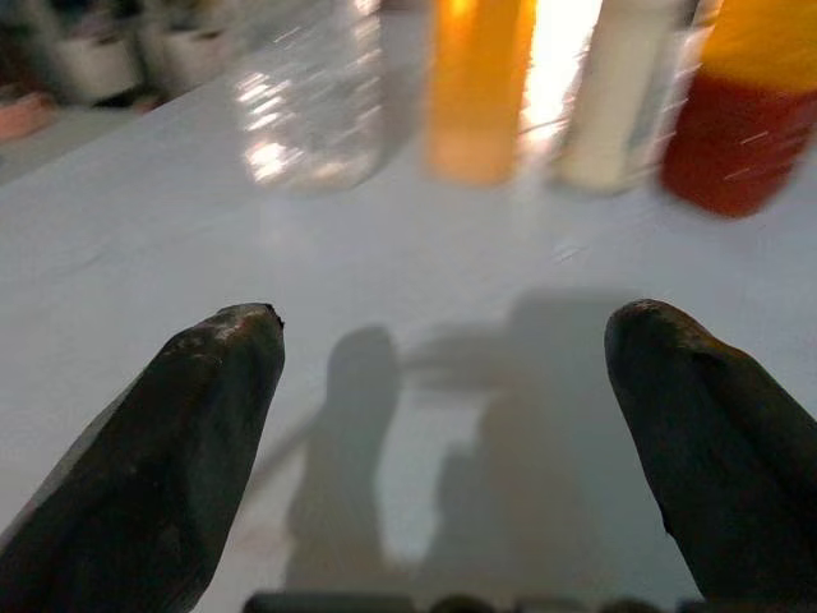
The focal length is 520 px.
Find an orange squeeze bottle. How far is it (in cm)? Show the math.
Pixel: (479, 90)
Endpoints: (428, 88), (526, 93)
Size in pixels = √((526 - 428)² + (93 - 88)²) = 98 px
True size ≈ 4.3 cm
Distance from the camera = focal length · true size / size in pixels = 520 · 4.3 / 98 = 22.8 cm
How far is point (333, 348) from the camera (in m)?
0.167
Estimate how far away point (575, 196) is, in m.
0.252
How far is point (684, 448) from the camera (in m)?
0.076
